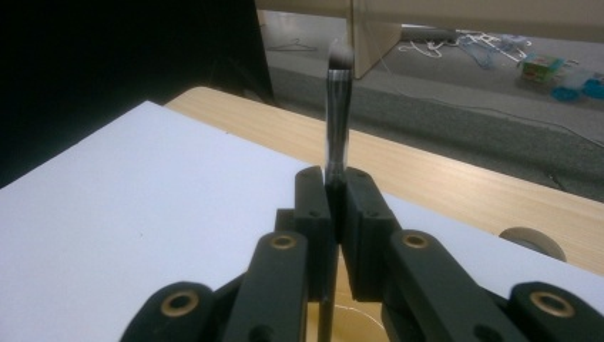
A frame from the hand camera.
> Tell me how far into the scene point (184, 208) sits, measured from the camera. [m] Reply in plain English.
I'd estimate 0.32 meters.
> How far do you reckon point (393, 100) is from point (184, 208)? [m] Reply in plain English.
The distance is about 1.40 meters.
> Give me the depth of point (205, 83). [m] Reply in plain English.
1.41 meters from the camera.
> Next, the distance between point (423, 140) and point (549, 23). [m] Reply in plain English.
About 0.60 meters apart.
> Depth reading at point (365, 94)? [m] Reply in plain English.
Depth: 1.61 meters.
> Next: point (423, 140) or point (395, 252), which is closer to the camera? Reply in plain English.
Point (395, 252) sits closer.
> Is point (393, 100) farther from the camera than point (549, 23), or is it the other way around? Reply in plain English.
Point (393, 100) is more distant.
